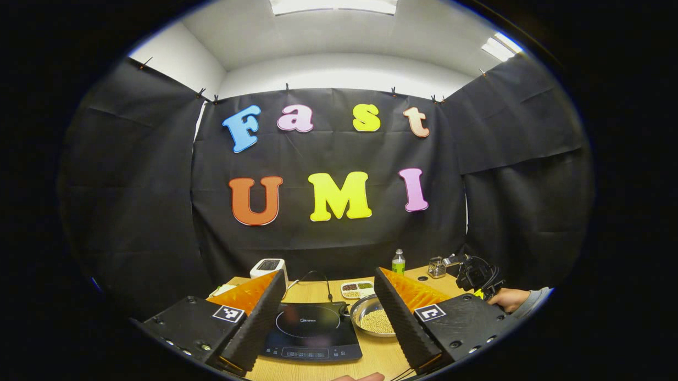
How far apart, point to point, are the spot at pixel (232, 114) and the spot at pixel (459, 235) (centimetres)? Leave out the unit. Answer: 173.5
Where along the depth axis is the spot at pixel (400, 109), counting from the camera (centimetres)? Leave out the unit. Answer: 105.0
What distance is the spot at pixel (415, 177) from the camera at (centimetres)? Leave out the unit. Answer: 95.9
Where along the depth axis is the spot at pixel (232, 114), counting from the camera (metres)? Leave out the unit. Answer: 0.925
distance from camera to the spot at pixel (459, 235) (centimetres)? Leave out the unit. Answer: 89.4
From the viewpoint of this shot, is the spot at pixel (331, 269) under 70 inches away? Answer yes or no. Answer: Yes
